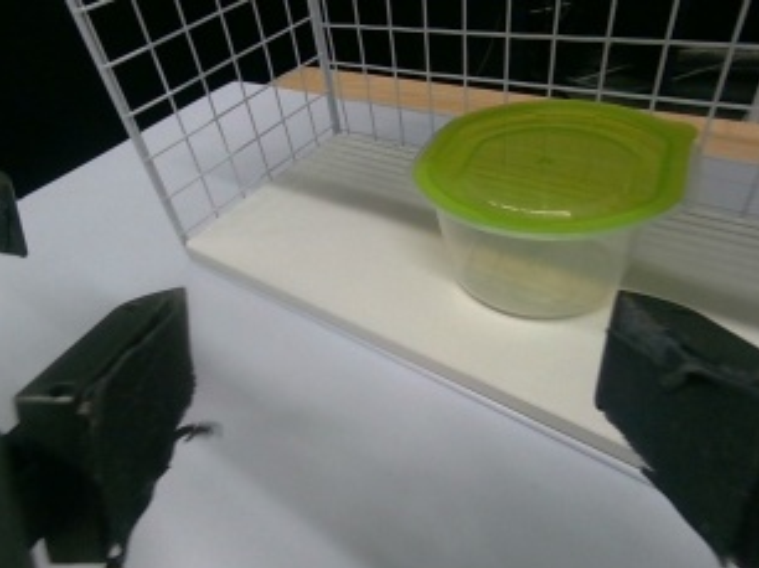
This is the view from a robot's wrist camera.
Prompt: From the camera, how far is the container? Give it in cm.
Response: 22.0 cm

Prompt: Give your best guess for how wide the container is. Give it in cm.
Response: 7.9 cm

